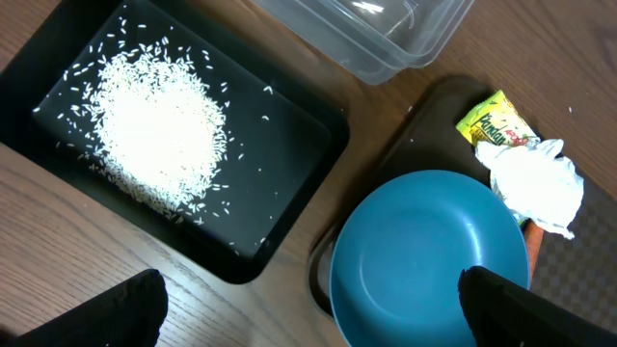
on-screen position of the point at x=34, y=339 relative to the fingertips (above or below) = Below
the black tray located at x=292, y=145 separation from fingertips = 9 in
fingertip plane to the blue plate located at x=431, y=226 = 8 in
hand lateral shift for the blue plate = Right 5 in
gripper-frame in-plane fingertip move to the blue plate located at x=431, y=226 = Right 5 in / down 5 in
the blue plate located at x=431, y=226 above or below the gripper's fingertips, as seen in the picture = Above
